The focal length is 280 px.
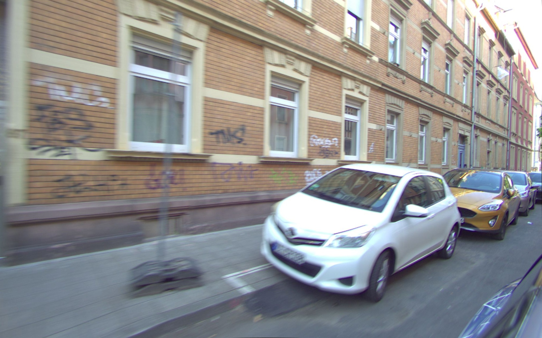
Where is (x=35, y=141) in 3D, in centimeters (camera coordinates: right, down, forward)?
(-319, -33, 387)

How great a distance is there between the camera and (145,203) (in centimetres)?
475

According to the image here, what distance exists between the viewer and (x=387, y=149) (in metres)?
11.8

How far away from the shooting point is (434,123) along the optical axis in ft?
43.9

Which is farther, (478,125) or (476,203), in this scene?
(478,125)

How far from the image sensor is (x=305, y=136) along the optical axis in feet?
24.5

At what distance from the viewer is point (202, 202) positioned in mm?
5437

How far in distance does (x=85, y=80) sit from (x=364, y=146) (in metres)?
8.03

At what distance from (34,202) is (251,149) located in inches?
152

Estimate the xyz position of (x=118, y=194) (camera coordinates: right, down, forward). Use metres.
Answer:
(-2.42, 0.45, 4.56)

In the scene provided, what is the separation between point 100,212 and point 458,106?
58.4 feet

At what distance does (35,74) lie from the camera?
12.5 feet

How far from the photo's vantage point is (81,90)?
164 inches

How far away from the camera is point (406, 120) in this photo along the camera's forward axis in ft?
37.5

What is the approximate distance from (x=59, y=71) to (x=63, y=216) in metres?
2.00

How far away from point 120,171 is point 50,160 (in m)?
0.92

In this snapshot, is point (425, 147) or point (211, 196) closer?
point (211, 196)

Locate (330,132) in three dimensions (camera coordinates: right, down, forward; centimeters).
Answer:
(186, -94, 819)

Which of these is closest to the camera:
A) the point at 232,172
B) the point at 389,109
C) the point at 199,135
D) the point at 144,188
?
the point at 144,188

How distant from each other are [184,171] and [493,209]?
6.42 meters

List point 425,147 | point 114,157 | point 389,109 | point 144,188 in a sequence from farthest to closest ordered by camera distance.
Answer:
1. point 425,147
2. point 389,109
3. point 144,188
4. point 114,157

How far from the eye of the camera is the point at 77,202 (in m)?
4.13

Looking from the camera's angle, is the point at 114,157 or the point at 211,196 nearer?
the point at 114,157
